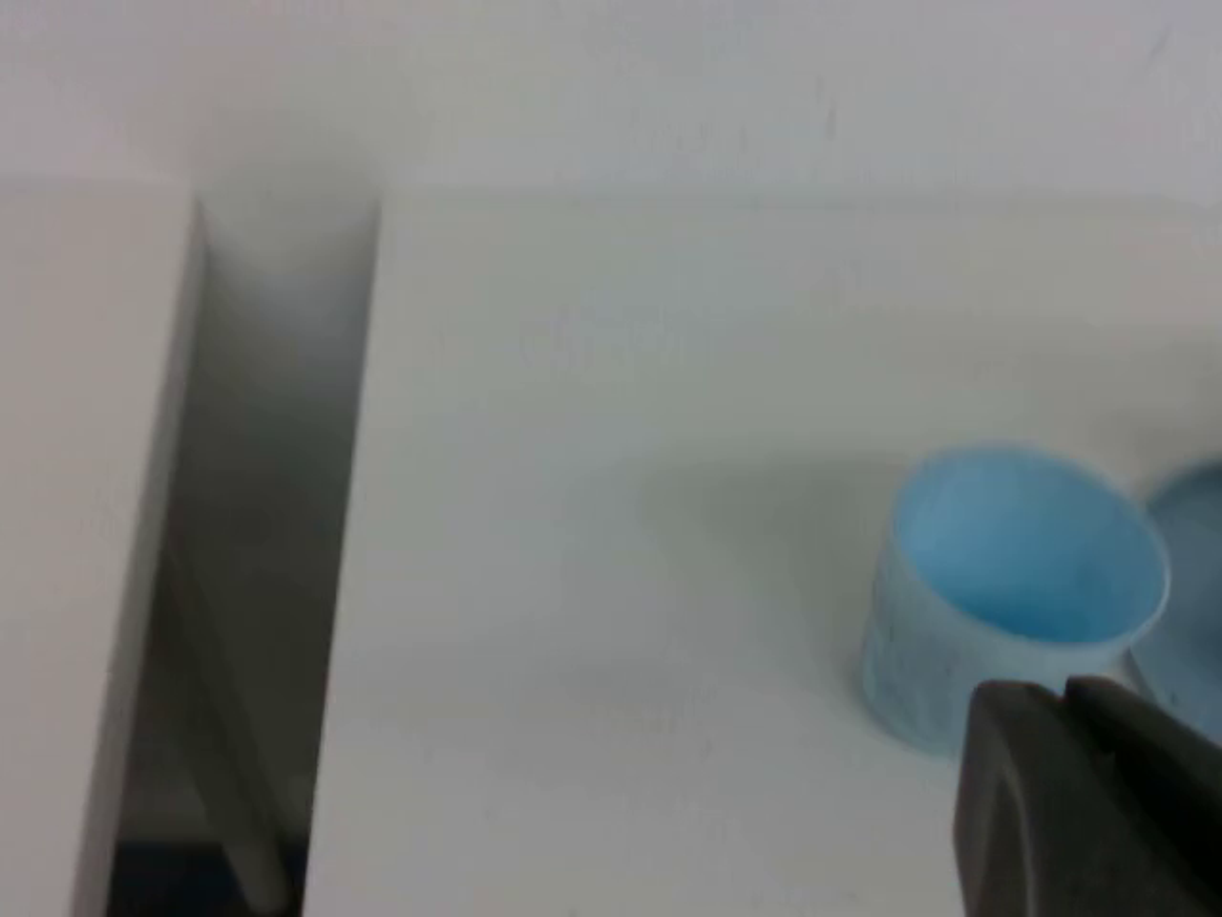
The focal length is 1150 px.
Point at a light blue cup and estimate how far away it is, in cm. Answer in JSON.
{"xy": [1012, 612], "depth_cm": 38.6}
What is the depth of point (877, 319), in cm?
55.7
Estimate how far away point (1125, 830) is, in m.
0.083
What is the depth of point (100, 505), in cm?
44.5
